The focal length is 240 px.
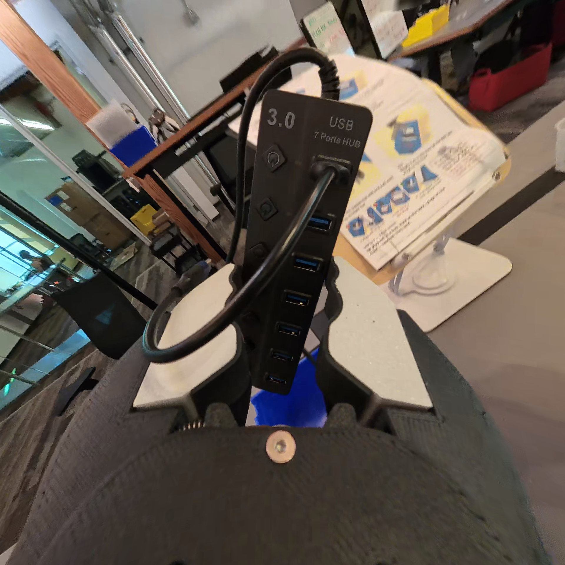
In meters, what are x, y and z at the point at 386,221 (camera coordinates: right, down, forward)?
(0.163, -0.096, 0.371)

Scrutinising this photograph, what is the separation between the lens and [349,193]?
10.4 cm

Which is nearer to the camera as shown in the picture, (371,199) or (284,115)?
(284,115)

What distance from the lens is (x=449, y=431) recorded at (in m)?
0.06

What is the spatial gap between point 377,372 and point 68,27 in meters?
4.13

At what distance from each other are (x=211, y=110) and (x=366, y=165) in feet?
3.85

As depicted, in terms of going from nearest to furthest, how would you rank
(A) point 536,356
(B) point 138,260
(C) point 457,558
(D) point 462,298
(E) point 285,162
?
1. (C) point 457,558
2. (E) point 285,162
3. (A) point 536,356
4. (D) point 462,298
5. (B) point 138,260

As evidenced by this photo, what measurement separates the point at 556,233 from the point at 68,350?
4.48 metres

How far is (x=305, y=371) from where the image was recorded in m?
0.42

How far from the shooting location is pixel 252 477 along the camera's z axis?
0.147ft

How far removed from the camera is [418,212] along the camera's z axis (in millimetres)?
366

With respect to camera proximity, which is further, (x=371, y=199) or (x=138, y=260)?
(x=138, y=260)

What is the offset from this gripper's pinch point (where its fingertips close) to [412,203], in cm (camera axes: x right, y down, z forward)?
(20.4, -11.3, 23.0)

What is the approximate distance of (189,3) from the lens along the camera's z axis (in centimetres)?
304.0

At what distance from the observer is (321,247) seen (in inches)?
4.54

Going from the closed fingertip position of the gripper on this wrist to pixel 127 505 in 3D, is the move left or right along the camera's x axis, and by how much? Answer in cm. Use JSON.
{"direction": "left", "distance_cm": 2.8}

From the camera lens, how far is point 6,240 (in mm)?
4555

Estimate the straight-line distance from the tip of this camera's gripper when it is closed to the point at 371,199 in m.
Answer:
0.30

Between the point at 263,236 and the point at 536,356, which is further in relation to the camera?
the point at 536,356

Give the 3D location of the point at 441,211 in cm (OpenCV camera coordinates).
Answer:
(24.0, -10.7, 35.7)

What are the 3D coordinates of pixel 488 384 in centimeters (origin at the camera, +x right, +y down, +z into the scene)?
(30.2, 14.9, 34.7)

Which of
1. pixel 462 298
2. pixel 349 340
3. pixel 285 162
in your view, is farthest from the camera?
pixel 462 298

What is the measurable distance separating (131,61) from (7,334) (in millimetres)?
4885

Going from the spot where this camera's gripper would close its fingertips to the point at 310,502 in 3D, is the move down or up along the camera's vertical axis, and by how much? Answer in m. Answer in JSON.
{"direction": "down", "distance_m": 0.049}

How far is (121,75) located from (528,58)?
428.8cm

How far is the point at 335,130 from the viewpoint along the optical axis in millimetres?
94

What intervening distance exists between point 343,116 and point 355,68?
51.5cm
